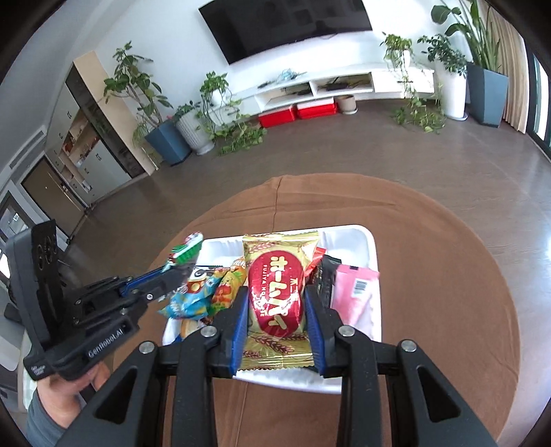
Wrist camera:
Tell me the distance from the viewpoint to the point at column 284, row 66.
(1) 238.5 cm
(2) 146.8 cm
(2) 146.8 cm
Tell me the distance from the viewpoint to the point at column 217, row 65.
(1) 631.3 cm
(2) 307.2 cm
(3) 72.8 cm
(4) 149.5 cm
(4) 149.5 cm
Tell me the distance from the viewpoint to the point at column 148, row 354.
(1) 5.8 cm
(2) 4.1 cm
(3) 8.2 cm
(1) 5.8 cm
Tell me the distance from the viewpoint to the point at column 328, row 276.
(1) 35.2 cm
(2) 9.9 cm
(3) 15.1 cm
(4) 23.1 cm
(4) 23.1 cm
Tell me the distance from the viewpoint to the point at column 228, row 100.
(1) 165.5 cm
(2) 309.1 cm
(1) 165.5 cm
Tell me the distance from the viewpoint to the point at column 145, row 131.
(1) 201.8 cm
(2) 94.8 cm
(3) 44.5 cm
(1) 201.8 cm
